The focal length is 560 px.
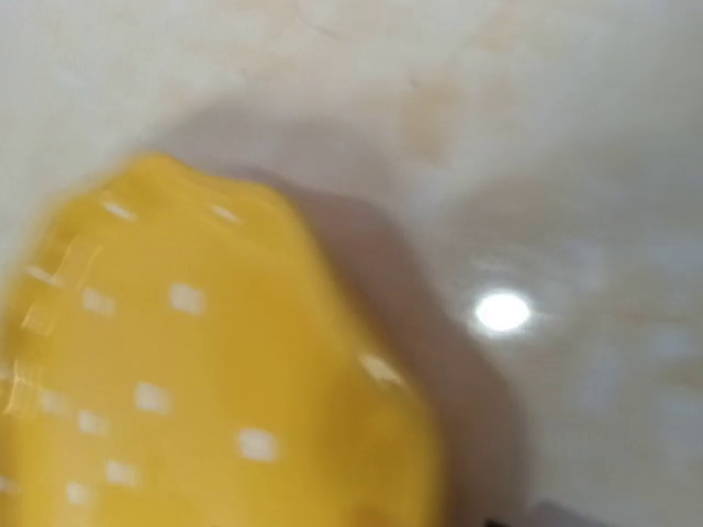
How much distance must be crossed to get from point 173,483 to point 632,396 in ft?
0.373

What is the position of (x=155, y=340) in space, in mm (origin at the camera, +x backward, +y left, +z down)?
(-147, 52, 21)

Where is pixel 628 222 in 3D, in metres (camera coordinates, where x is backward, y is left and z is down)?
(-0.092, -0.050, -0.007)

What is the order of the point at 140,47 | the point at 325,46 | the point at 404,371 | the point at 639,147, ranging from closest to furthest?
the point at 639,147
the point at 404,371
the point at 325,46
the point at 140,47

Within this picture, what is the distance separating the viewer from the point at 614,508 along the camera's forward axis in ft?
0.290

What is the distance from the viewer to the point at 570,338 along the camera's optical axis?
0.096 metres

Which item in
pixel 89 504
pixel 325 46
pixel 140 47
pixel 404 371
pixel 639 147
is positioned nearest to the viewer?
pixel 639 147

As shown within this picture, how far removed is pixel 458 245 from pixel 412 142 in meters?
0.025

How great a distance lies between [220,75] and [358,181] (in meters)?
0.062

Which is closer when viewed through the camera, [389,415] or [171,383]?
[389,415]

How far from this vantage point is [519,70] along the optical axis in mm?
106

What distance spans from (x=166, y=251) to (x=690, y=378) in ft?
0.411

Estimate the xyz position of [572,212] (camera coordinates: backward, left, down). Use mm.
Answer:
(-98, -41, -9)

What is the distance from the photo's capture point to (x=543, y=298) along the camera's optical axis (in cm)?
10.0

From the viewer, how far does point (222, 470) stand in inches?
5.09

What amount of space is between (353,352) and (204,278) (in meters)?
0.047

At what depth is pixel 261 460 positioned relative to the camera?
0.400ft

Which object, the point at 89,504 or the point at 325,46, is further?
the point at 89,504

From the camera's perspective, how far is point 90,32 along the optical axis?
20.9 cm

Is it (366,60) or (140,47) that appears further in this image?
(140,47)

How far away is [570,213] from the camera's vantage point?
98 mm

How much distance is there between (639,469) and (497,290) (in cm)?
4.2

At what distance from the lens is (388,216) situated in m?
0.121
